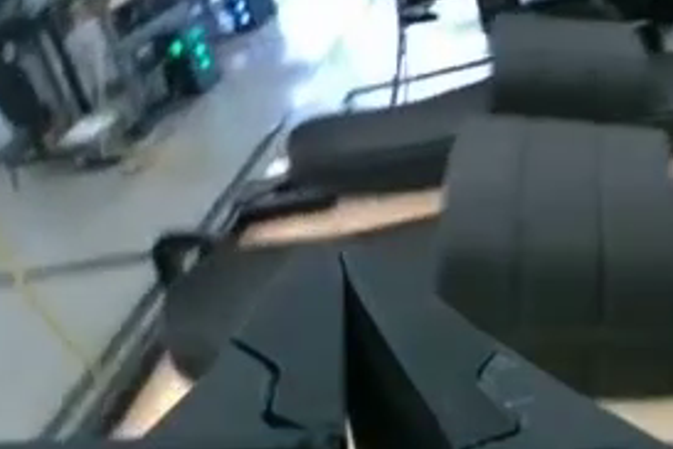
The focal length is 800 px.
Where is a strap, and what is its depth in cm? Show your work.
Pixel: (573, 72)
Opposite edges: (493, 62), (651, 74)
Span in pixels = sqrt((651 - 493)^2 + (74 - 62)^2) = 158 px
Actual span: about 7.5 cm
Distance = focal length * actual span / span in pixels = 800 * 7.5 / 158 = 38.0 cm
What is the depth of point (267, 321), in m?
0.080
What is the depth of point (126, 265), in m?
2.716
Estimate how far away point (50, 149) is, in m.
3.999
